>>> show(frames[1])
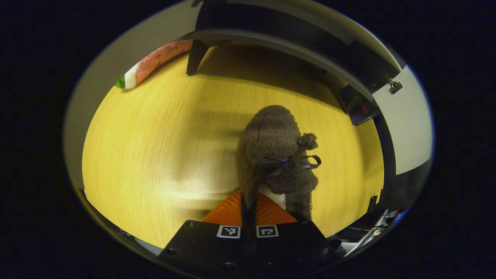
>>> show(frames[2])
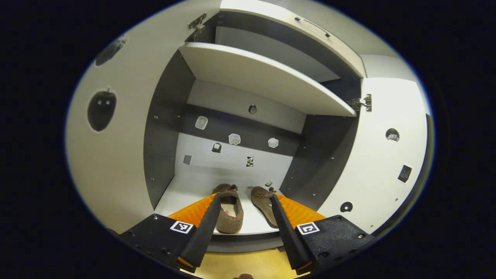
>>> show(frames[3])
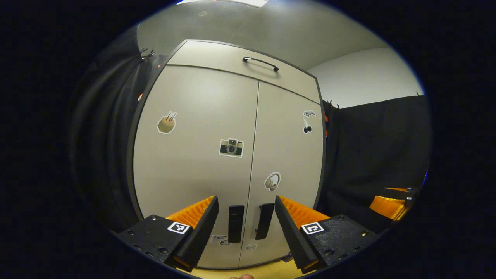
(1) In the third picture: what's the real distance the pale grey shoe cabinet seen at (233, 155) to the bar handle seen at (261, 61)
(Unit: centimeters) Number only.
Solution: 27.9
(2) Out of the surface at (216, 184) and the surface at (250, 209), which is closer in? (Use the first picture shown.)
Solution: surface at (250, 209)
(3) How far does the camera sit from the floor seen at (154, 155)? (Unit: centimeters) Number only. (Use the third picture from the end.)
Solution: 14.7
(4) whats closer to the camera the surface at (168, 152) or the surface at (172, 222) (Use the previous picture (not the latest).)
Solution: surface at (172, 222)
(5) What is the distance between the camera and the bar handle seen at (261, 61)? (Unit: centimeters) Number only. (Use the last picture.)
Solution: 26.6
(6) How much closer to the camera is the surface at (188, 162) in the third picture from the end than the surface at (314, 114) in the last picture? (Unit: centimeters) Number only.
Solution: 16.3
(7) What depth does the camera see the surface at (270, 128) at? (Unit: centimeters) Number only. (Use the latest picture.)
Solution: 25.6
